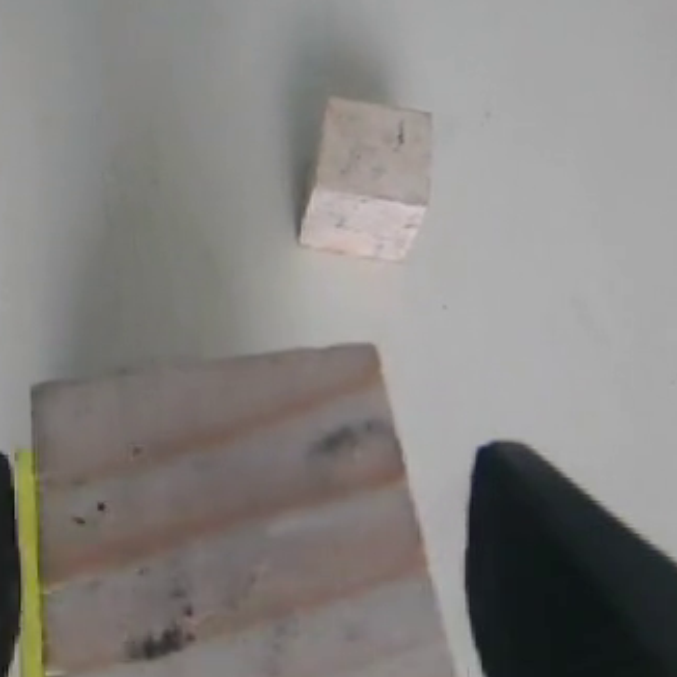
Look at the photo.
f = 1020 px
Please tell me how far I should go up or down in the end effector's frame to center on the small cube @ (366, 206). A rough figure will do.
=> 4 cm down
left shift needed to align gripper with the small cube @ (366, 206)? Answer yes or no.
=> No
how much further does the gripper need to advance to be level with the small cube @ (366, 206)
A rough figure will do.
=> 23 cm
